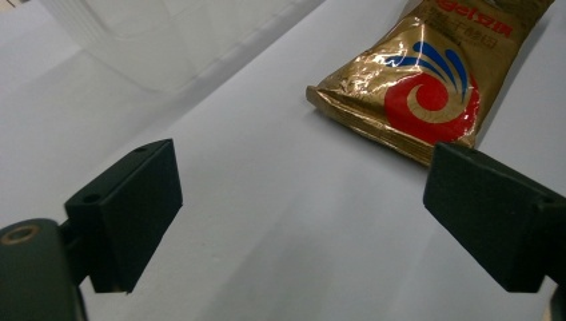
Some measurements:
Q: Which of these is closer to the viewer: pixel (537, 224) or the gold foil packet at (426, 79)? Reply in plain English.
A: Depth-wise, of pixel (537, 224) and the gold foil packet at (426, 79), the nearer is pixel (537, 224).
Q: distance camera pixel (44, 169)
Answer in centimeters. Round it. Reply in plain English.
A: The z-distance from the camera to pixel (44, 169) is 18 centimeters.
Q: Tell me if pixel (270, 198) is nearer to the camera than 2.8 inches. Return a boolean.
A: False
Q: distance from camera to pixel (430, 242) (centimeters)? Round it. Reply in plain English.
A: The camera is separated from pixel (430, 242) by 14 centimeters.
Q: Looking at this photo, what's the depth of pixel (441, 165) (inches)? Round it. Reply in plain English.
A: The distance between the lens and pixel (441, 165) is 3 inches.
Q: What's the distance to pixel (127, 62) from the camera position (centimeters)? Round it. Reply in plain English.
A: The camera is separated from pixel (127, 62) by 19 centimeters.
